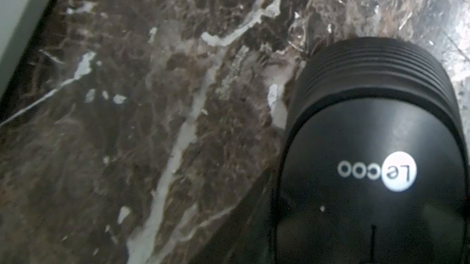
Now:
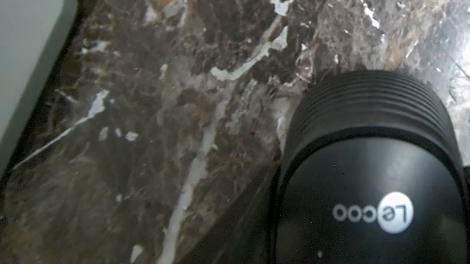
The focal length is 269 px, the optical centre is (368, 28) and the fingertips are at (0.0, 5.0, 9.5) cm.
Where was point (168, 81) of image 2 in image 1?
[157, 45]
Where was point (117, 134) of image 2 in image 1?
[104, 97]
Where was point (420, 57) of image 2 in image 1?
[413, 30]
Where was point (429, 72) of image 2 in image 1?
[422, 45]
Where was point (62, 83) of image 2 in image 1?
[47, 43]
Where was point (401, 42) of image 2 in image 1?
[395, 14]
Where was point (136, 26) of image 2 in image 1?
out of view
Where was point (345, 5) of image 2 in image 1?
out of view
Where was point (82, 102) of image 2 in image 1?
[68, 63]
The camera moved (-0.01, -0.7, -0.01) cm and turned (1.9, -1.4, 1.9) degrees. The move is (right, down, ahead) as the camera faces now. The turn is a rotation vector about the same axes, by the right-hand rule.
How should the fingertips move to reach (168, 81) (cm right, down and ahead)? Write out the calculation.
Same point in image 1: (157, 45)
Lens distortion: small, but non-square pixels can throw off triangulation
Estimated depth: about 10.0 cm
Right of the camera: about -7.5 cm
Down from the camera: about 1.8 cm
Offset = (right, down, depth) - fingertips = (-7.5, 1.8, 10.0) - (0.0, 5.0, 9.5) = (-7.5, -3.2, 0.5) cm
If I closed now, would that point be between the fingertips? no
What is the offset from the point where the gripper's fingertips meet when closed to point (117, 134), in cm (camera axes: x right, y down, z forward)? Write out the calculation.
Same point in image 1: (104, 97)
Lens distortion: small, but non-square pixels can throw off triangulation
Estimated depth: about 9.9 cm
Right of the camera: about -9.3 cm
Down from the camera: about 3.7 cm
Offset = (right, down, depth) - fingertips = (-9.3, 3.7, 9.9) - (0.0, 5.0, 9.5) = (-9.3, -1.3, 0.4) cm
If I closed now, would that point be between the fingertips? no
